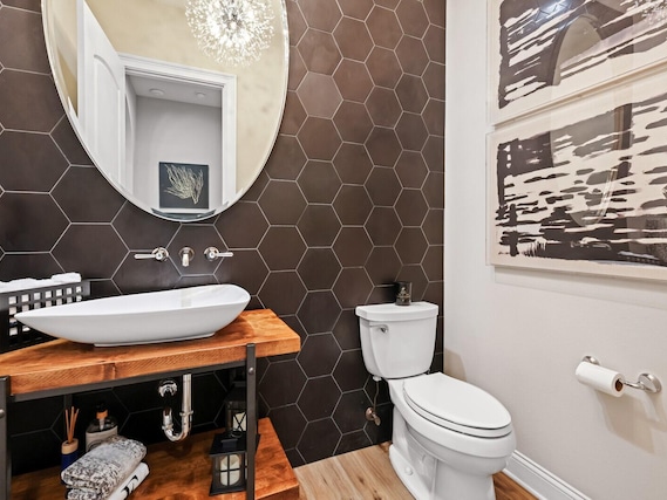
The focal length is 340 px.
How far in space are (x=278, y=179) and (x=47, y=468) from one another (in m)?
1.45

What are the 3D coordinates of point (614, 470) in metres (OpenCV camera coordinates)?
(1.05, 0.82, 1.26)

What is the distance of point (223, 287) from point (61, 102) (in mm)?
921

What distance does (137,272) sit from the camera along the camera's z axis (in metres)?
1.40

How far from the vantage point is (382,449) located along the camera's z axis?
1.85 m

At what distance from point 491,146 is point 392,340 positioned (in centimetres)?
109

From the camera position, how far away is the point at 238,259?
1559mm

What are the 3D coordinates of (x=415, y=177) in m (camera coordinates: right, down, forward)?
(0.47, -0.41, 1.93)

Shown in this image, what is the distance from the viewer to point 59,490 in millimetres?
1184

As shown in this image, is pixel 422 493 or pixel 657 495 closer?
pixel 657 495

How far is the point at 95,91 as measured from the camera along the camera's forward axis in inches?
52.7

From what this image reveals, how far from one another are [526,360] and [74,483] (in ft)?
5.87

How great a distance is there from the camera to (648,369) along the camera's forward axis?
1169mm

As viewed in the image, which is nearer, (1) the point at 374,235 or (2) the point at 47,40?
(2) the point at 47,40

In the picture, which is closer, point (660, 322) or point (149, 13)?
point (660, 322)

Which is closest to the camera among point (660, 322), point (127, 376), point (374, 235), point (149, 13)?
point (127, 376)

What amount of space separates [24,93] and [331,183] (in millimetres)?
1237

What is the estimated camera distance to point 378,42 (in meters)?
1.82

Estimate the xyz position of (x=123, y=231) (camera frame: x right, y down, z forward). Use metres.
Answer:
(-0.85, -0.08, 1.38)

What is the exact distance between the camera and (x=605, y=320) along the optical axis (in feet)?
4.22

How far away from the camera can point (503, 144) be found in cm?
165

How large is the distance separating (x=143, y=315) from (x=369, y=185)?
1.24 metres

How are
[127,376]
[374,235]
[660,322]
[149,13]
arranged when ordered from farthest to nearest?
[374,235]
[149,13]
[660,322]
[127,376]
